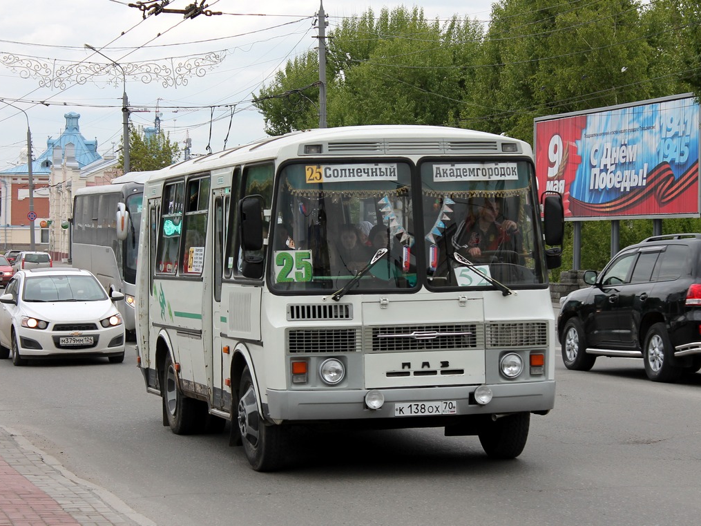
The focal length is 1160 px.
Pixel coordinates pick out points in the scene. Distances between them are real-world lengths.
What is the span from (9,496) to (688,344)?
386 inches

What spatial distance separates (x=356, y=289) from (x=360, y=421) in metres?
1.01

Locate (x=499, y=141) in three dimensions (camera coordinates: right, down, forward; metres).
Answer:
(1.15, -0.94, 9.01)

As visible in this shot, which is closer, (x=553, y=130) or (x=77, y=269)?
(x=77, y=269)

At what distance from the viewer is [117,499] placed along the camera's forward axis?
25.8ft

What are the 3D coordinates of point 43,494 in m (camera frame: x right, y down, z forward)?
(-2.05, 1.54, 7.77)

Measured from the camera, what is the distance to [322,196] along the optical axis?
864cm

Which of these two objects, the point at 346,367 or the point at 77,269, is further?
the point at 77,269

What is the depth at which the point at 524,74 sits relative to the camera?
5639 centimetres

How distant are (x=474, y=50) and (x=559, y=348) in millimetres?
50524

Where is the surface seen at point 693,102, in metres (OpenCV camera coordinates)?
(9.29, -4.34, 31.53)

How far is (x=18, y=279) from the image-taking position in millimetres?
21413

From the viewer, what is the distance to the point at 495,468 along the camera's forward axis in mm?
9080

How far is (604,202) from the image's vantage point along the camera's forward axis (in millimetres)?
37043

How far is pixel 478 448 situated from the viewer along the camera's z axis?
1024 centimetres

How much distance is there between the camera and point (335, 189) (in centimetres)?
867

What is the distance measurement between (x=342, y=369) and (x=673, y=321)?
26.1 ft

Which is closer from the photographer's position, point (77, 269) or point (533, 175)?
point (533, 175)

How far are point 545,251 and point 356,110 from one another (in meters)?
63.7

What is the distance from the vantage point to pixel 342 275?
854cm

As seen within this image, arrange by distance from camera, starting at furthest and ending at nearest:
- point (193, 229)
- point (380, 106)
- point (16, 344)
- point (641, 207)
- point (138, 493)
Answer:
point (380, 106) > point (641, 207) > point (16, 344) > point (193, 229) > point (138, 493)

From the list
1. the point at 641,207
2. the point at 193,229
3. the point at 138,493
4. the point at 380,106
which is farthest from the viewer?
the point at 380,106

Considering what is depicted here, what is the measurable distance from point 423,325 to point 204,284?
2.53m
